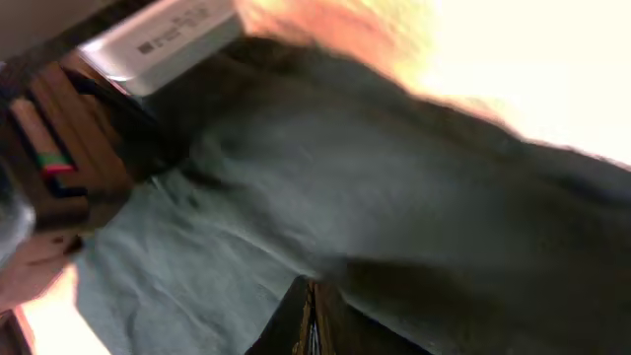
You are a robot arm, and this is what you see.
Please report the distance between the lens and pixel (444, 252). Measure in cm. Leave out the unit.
16.1
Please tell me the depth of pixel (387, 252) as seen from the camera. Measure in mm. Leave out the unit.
172
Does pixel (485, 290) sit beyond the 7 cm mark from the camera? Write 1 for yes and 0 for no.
1
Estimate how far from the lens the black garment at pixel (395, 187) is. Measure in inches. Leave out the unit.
6.7
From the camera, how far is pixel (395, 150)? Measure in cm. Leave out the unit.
17.0
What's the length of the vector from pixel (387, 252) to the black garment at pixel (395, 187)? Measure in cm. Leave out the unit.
3.5
